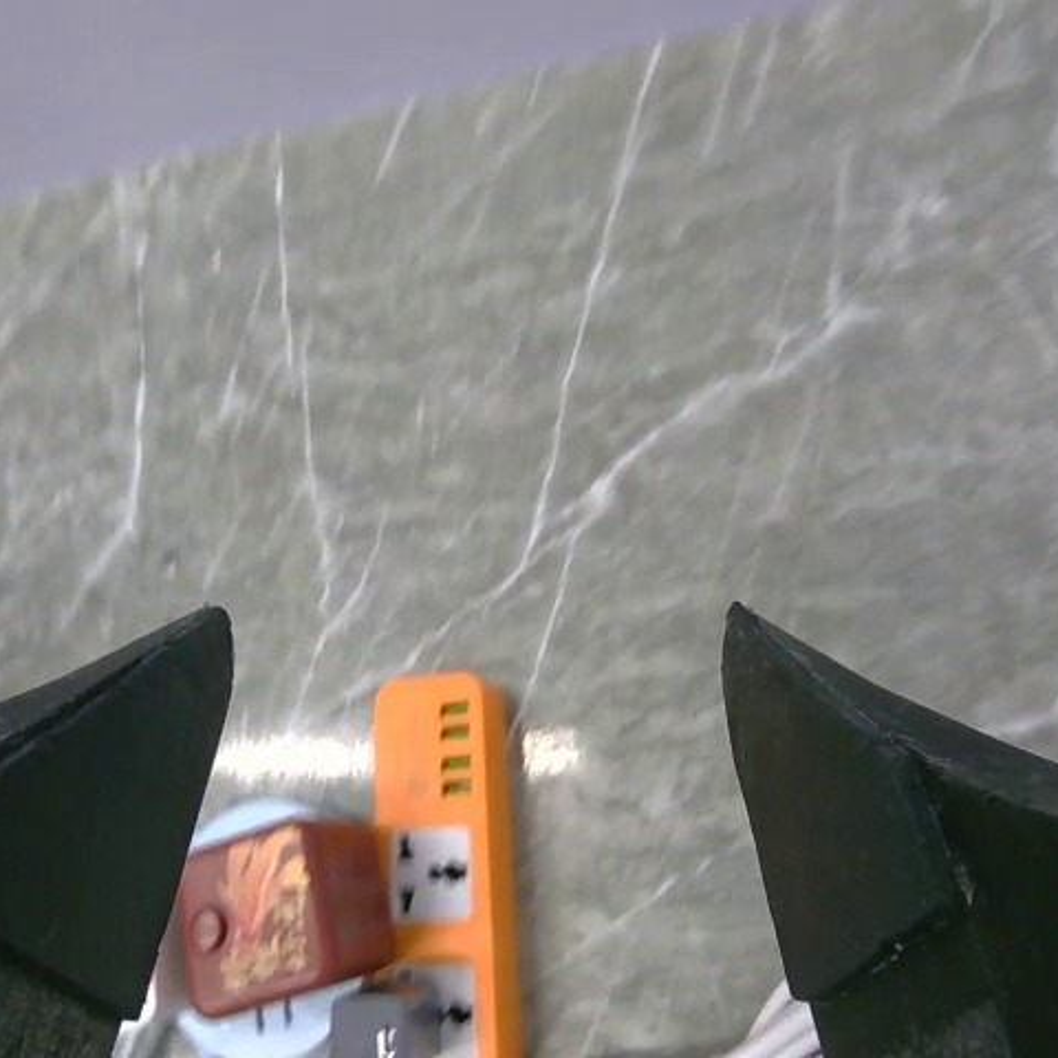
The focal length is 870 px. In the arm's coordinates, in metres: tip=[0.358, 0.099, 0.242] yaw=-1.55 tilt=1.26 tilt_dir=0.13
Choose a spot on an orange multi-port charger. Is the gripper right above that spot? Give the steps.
Orange multi-port charger: at (444, 721)
Spot straight below the gripper: (665, 765)
Offset right in the picture ≈ -0.085 m
Offset up in the picture ≈ 0.017 m
Picture right, in the arm's axes = (cos(yaw), sin(yaw)) = (cos(-1.55), sin(-1.55)) = (0.021, -1.000)
Picture up, in the arm's axes = (-sin(yaw), cos(yaw)) = (1.000, 0.021)
Move = offset right · picture right + offset up · picture up = -0.085 · (0.021, -1.000) + 0.017 · (1.000, 0.021) = (0.015, 0.085) m
Goal = tip + move = (0.358, 0.099) + (0.015, 0.085) = (0.373, 0.184) m
Distance to move = √(0.015² + 0.085²) = 0.086 m
Lined up (within 0.02 m)? 0.086 ≥ 0.02, so no
